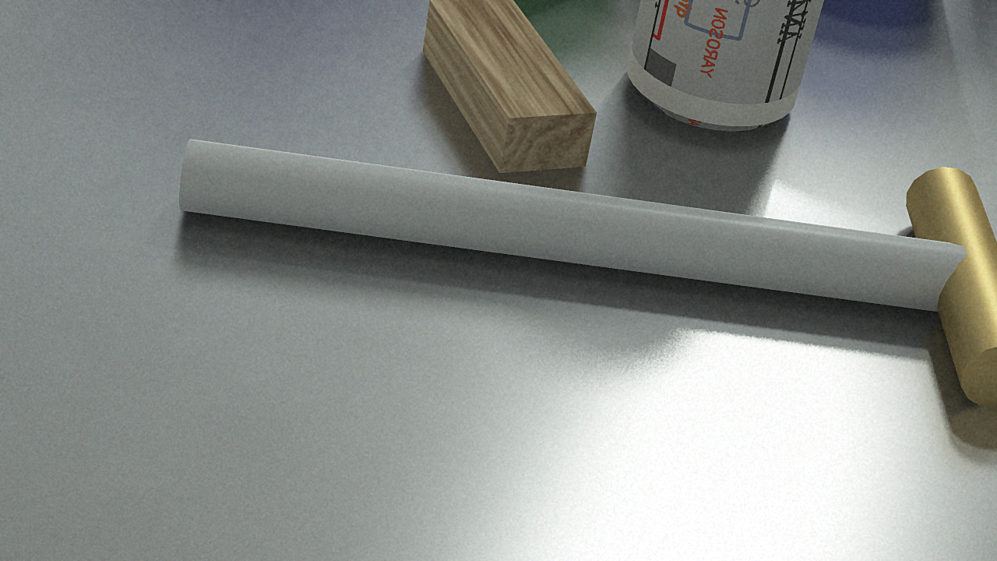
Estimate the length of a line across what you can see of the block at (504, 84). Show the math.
True span ≈ 4.3 cm
Edges: (461, 112), (553, 54)
Span in pixels = √((553 − 461)² + (112 − 54)²) = 109 px
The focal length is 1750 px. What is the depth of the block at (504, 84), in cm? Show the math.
Distance from the camera = focal length × true span / span in pixels = 1750 × 4.3 / 109 = 69.0 cm
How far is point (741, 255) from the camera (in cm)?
60.5
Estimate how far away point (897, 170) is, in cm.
70.6
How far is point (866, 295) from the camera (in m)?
0.613
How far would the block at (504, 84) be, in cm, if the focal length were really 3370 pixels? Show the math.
Distance from the camera = focal length × true span / span in pixels = 3370 × 4.3 / 109 = 132.9 cm
